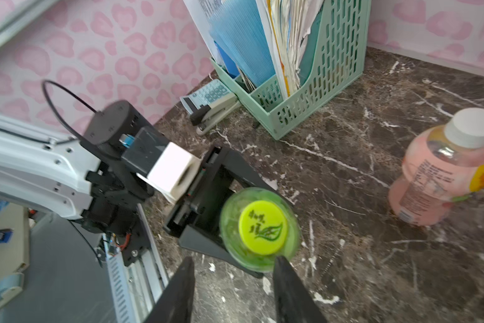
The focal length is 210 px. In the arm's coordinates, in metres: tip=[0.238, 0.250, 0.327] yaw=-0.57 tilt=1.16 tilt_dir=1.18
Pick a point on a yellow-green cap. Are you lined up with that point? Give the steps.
Yellow-green cap: at (262, 220)
Spot straight below the gripper: (309, 308)
Error right in the image ≈ 0.008 m, ignoring height (the point only appears left of the landing spot because of the viewpoint)
Error up in the image ≈ 0.028 m
Image right, in the arm's axes = (cos(yaw), sin(yaw)) = (cos(-0.57), sin(-0.57)) = (0.842, -0.540)
Image up, in the arm's axes = (-sin(yaw), cos(yaw)) = (0.540, 0.842)
Move = error right × image right + error up × image up = 0.008 × (0.842, -0.540) + 0.028 × (0.540, 0.842) = (0.022, 0.019) m
Target = tip + move = (0.238, 0.250) + (0.022, 0.019) = (0.260, 0.269) m
Distance to move = √(0.022² + 0.019²) = 0.029 m
Lined up (within 0.02 m)? 0.029 ≥ 0.02, so no
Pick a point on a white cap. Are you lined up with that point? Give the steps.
White cap: at (472, 128)
Spot straight below the gripper: (309, 308)
Error right in the image ≈ 0.180 m
Error up in the image ≈ 0.108 m
Image right, in the arm's axes = (cos(yaw), sin(yaw)) = (cos(-0.57), sin(-0.57)) = (0.842, -0.540)
Image up, in the arm's axes = (-sin(yaw), cos(yaw)) = (0.540, 0.842)
Move = error right × image right + error up × image up = 0.180 × (0.842, -0.540) + 0.108 × (0.540, 0.842) = (0.210, -0.006) m
Target = tip + move = (0.238, 0.250) + (0.210, -0.006) = (0.448, 0.244) m
Distance to move = √(0.210² + (-0.006)²) = 0.210 m
Lined up (within 0.02 m)? 0.210 ≥ 0.02, so no
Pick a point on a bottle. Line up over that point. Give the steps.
Bottle: at (451, 157)
Spot straight below the gripper: (309, 308)
Error right in the image ≈ 0.173 m
Error up in the image ≈ 0.103 m
Image right, in the arm's axes = (cos(yaw), sin(yaw)) = (cos(-0.57), sin(-0.57)) = (0.842, -0.540)
Image up, in the arm's axes = (-sin(yaw), cos(yaw)) = (0.540, 0.842)
Move = error right × image right + error up × image up = 0.173 × (0.842, -0.540) + 0.103 × (0.540, 0.842) = (0.201, -0.007) m
Target = tip + move = (0.238, 0.250) + (0.201, -0.007) = (0.439, 0.243) m
Distance to move = √(0.201² + (-0.007)²) = 0.201 m
Lined up before moving (within 0.02 m)? 0.201 ≥ 0.02, so no
